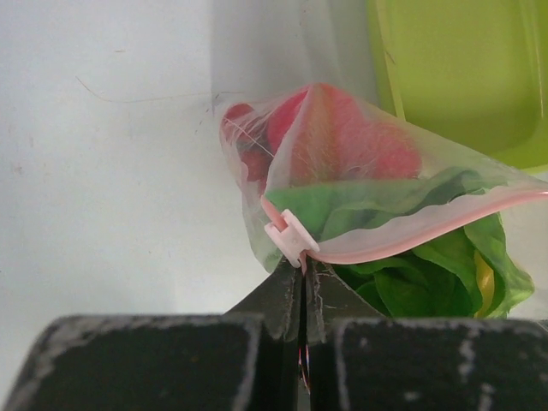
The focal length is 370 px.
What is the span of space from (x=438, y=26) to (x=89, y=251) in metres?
0.478

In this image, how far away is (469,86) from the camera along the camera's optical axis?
1.457 feet

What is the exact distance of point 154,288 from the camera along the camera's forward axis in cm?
39.9

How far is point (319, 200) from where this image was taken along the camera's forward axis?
0.135 metres

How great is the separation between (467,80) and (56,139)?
474mm

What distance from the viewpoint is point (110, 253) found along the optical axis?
0.393 meters

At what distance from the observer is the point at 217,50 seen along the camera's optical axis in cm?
40.7

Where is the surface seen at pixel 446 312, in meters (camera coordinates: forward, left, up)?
(0.132, -0.065, -0.040)

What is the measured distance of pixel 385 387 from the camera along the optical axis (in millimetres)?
30

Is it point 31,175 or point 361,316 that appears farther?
point 31,175

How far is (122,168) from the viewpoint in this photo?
39.5cm

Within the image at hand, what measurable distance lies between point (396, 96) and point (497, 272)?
0.260 metres

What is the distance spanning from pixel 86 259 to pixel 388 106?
34.7cm

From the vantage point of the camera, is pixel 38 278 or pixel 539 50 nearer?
pixel 38 278

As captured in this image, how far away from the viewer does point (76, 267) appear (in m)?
0.390

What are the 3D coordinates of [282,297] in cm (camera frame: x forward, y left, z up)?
(9.2, -0.2, -2.3)

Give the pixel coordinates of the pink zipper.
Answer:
(470,217)

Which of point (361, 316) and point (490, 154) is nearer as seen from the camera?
point (361, 316)
